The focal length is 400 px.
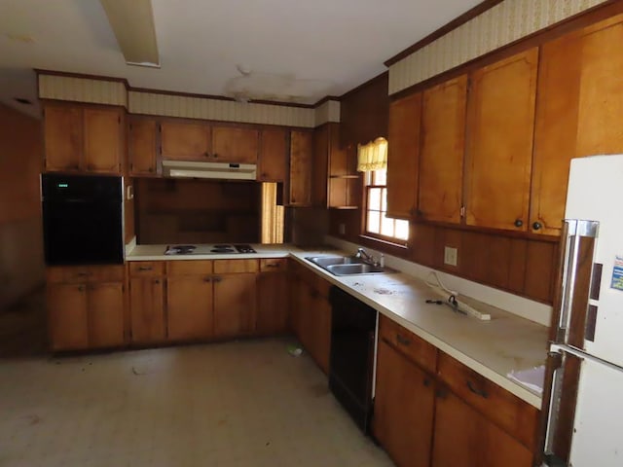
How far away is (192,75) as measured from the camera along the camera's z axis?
3.25 meters

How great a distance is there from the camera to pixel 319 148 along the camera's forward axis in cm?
411

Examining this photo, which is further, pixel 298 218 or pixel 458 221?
pixel 298 218

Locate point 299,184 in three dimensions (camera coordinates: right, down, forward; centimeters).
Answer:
(-13, -53, 427)

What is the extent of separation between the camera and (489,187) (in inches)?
73.3

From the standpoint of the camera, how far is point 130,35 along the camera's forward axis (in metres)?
2.23

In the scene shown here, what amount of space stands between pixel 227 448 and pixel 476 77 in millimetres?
2424

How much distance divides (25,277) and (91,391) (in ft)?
10.5

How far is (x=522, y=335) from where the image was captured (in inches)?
68.4

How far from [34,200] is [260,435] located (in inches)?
199

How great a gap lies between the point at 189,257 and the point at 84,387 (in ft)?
4.25

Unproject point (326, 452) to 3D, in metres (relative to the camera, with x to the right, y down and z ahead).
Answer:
(0.09, 1.27, 2.29)

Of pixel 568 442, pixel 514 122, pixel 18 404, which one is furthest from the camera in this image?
pixel 18 404

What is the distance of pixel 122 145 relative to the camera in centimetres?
346

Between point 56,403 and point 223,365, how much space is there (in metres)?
1.19

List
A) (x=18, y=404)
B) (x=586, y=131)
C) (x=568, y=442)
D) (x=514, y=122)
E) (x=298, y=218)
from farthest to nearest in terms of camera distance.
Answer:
1. (x=298, y=218)
2. (x=18, y=404)
3. (x=514, y=122)
4. (x=586, y=131)
5. (x=568, y=442)

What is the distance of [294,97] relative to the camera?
3.90m

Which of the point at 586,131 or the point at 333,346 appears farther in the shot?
the point at 333,346

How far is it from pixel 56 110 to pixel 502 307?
143 inches

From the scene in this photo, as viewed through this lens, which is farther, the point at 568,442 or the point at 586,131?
the point at 586,131

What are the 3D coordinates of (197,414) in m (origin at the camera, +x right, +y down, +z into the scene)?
(-0.76, 1.21, 2.64)

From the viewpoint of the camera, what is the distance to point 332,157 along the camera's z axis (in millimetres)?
3893

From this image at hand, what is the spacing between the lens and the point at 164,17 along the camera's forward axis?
2.19 metres
